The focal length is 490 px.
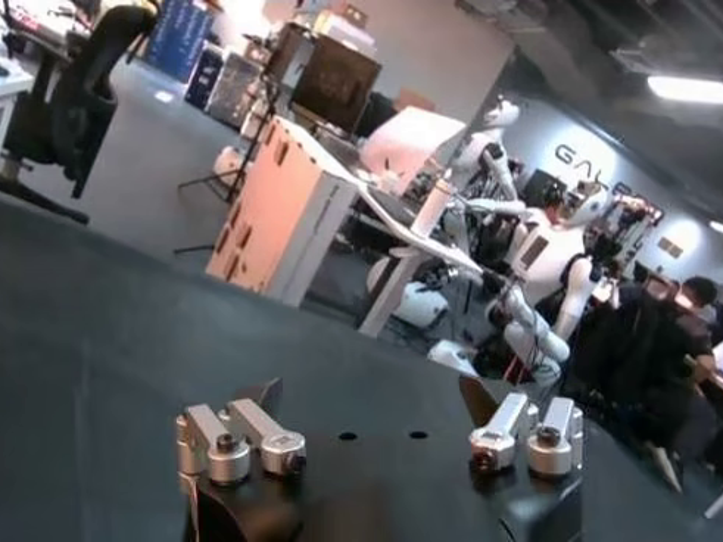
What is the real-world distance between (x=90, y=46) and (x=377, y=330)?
51.92 inches

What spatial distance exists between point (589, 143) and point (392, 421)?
21.658 ft

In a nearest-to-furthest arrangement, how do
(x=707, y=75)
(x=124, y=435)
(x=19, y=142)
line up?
(x=124, y=435)
(x=19, y=142)
(x=707, y=75)

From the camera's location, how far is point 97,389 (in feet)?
1.19

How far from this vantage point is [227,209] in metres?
3.43

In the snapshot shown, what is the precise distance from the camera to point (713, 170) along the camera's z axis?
6.05 meters

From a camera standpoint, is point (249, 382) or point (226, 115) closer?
point (249, 382)

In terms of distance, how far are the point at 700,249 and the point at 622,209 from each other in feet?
13.76

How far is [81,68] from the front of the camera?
60.09 inches

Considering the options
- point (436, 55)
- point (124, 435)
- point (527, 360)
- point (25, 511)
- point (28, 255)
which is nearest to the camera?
point (25, 511)

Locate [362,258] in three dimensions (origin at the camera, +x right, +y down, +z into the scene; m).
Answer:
(0.010, -0.105, 4.061)

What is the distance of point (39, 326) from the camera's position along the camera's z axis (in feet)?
1.26

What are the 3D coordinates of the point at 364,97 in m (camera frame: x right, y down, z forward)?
(0.012, -0.765, 2.143)

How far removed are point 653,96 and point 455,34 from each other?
2.80 m

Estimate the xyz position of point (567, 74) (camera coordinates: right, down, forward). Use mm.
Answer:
(2730, -2602, 6422)

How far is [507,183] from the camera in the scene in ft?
9.51

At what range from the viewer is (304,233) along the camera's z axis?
4.160 ft

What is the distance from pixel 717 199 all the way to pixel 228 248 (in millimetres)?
6621

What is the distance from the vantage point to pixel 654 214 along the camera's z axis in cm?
248.6

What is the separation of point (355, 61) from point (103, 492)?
211.1 centimetres

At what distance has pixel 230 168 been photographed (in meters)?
3.81

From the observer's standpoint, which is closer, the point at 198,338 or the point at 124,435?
the point at 124,435

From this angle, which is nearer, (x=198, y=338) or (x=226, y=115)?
(x=198, y=338)
